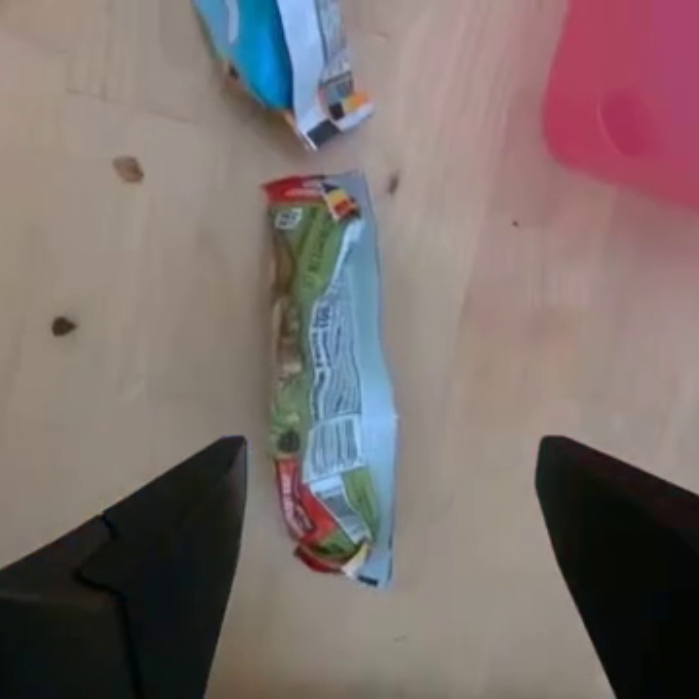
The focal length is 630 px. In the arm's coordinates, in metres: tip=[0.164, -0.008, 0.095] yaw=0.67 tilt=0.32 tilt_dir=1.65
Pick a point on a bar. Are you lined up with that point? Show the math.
Bar: at (327, 379)
Spot straight below the gripper: (320, 392)
Offset right in the image ≈ 0.002 m
Offset up in the image ≈ 0.004 m
Image right, in the arm's axes = (cos(yaw), sin(yaw)) = (cos(0.67), sin(0.67)) = (0.784, 0.621)
Image up, in the arm's axes = (-sin(yaw), cos(yaw)) = (-0.621, 0.784)
Move = offset right × image right + offset up × image up = 0.002 × (0.784, 0.621) + 0.004 × (-0.621, 0.784) = (-0.001, 0.004) m
New position = tip + move = (0.164, -0.008) + (-0.001, 0.004) = (0.163, -0.004) m
Distance to move = √((-0.001)² + 0.004²) = 0.004 m
Lined up (within 0.02 m)? 0.004 < 0.02, so yes
